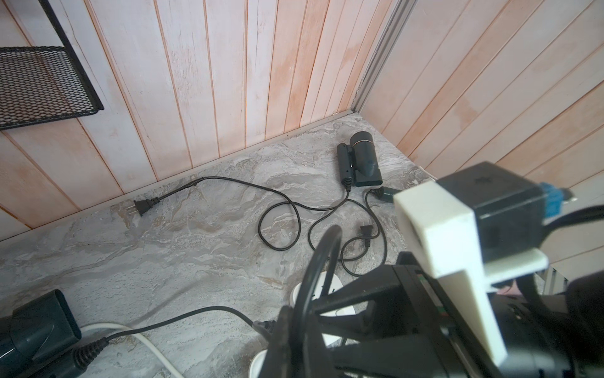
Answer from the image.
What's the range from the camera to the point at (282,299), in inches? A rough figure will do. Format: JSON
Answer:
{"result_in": 15}
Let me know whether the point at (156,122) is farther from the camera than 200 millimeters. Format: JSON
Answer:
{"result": true}
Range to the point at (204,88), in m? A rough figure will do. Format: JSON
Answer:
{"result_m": 0.40}
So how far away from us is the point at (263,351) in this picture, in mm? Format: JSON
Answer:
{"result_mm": 305}
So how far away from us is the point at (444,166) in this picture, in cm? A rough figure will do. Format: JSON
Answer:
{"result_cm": 68}
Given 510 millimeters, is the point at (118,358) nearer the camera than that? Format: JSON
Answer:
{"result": true}
